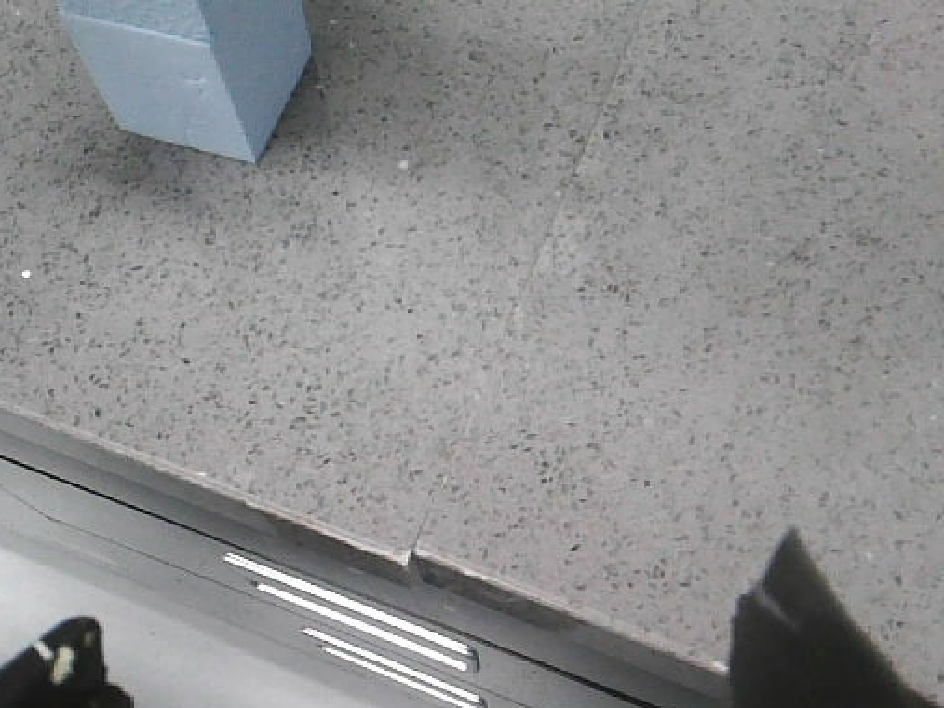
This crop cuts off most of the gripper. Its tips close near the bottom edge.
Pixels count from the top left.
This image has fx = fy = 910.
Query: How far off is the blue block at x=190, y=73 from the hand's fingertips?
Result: Around 264 millimetres
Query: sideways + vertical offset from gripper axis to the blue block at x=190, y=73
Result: Left: 77 millimetres, then up: 73 millimetres
